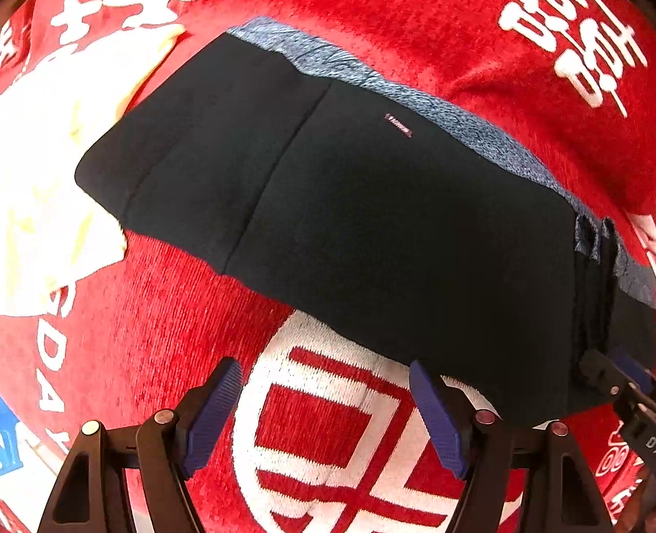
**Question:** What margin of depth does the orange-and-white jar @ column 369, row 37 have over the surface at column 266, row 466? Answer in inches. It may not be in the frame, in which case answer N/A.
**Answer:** N/A

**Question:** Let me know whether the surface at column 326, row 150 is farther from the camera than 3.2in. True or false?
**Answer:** True.

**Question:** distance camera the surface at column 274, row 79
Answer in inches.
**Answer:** 6.5in.

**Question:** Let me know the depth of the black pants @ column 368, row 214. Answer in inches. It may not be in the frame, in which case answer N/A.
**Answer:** 6.4in.

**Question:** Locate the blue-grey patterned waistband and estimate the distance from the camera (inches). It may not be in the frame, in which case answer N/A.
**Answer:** column 413, row 102, 7.0in

